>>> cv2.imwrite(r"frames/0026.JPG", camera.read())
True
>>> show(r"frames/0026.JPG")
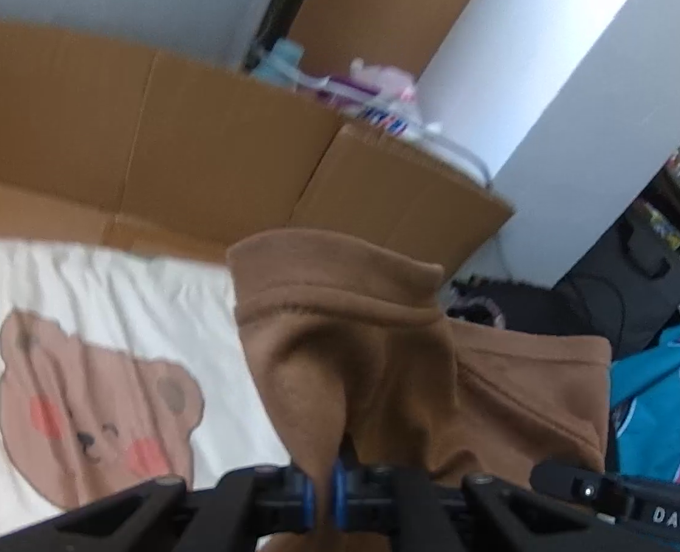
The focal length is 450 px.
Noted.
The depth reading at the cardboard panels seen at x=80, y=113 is 46 centimetres.
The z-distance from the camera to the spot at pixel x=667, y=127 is 47 centimetres.
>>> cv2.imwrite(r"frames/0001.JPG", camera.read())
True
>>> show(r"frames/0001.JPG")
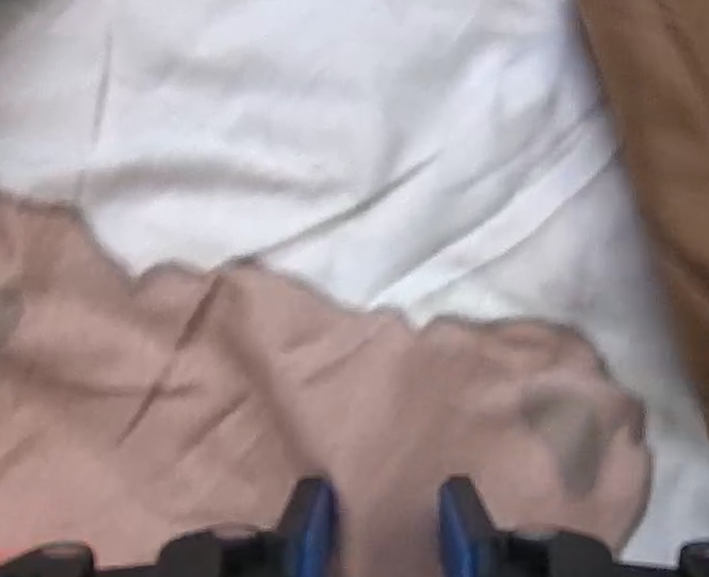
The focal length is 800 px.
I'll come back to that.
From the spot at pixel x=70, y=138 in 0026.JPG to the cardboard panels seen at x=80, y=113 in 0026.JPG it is 4 centimetres.
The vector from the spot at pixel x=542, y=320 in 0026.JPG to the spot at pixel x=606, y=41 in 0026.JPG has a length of 37 centimetres.
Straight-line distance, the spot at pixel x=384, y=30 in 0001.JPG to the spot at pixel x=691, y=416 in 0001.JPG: 15 centimetres.
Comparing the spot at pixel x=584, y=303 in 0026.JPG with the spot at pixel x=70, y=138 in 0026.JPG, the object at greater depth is the spot at pixel x=584, y=303 in 0026.JPG.
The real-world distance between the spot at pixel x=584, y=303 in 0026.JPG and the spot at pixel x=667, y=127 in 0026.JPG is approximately 52 centimetres.
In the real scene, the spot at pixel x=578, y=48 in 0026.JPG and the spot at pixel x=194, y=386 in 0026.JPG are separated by 58 centimetres, point to point.
